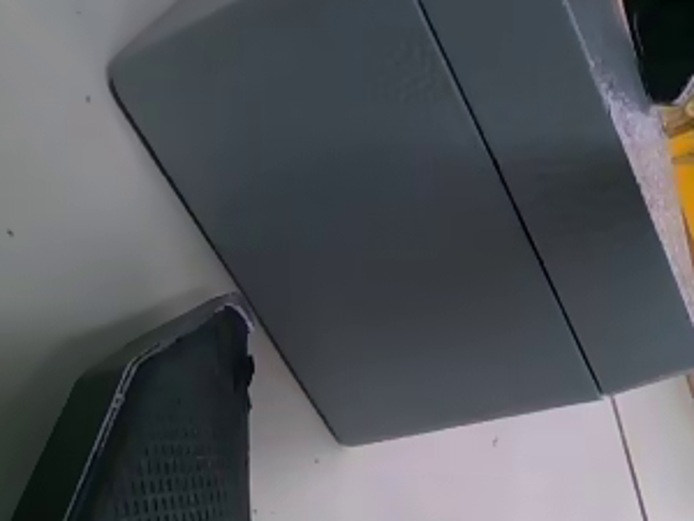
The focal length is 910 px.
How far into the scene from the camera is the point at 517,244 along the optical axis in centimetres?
11.0

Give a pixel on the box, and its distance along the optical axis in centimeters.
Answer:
(389, 237), 11.3 centimeters

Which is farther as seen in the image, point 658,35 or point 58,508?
point 658,35

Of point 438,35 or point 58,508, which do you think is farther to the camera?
point 438,35

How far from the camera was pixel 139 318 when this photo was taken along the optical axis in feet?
0.346

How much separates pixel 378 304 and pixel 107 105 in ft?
0.139

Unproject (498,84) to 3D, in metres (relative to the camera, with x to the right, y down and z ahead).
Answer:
(0.017, -0.019, 0.099)

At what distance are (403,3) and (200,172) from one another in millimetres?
34

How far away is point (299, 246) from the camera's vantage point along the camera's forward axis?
11.7 cm

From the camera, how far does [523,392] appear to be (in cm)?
12.5

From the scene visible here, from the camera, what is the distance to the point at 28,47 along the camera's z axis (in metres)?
0.099

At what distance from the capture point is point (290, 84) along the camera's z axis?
0.104m

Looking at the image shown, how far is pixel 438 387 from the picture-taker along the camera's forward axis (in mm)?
127

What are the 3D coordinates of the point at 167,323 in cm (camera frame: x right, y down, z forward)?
(-2.0, 0.7, 10.0)

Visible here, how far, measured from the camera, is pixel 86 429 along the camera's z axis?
7.5cm

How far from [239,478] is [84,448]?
24 millimetres
